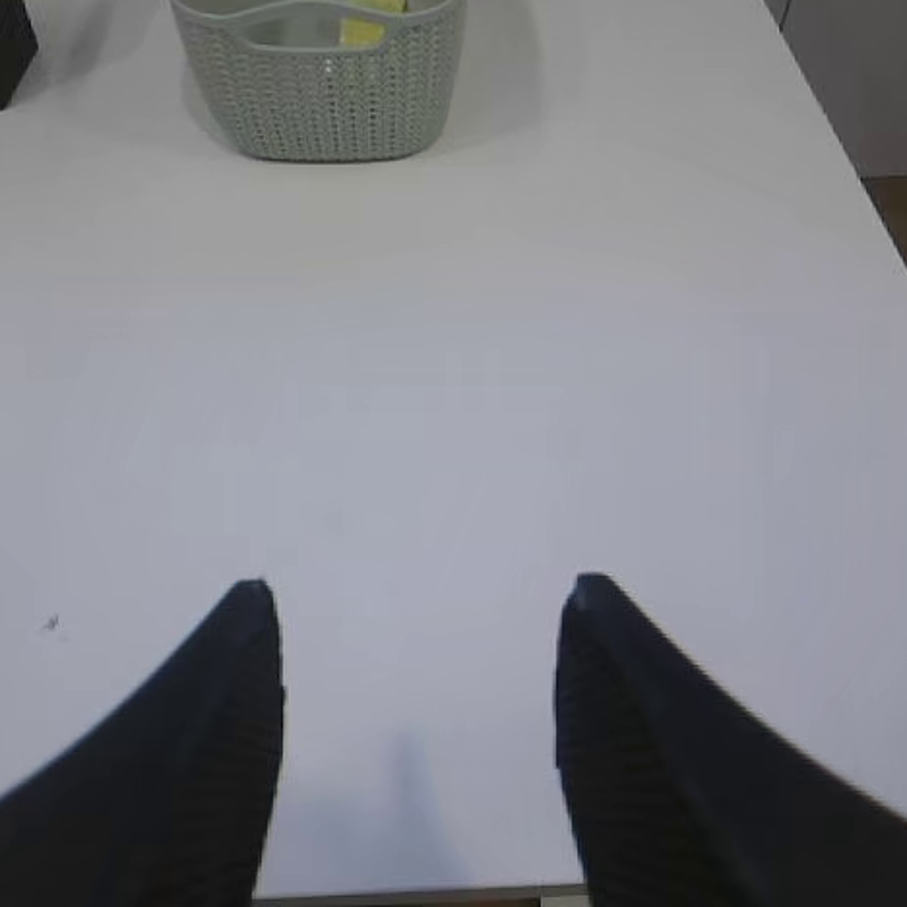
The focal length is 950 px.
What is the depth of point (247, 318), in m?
0.46
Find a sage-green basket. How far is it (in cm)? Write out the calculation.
Location: (297, 93)
Opposite edges: (192, 68), (456, 68)
Apparent span = 456 - 192 = 264 px
Real span: about 13.6 cm
Depth = focal length * real span / apparent span = 950 * 13.6 / 264 = 48.9 cm
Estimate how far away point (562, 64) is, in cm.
59.2
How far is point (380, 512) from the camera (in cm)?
38.9
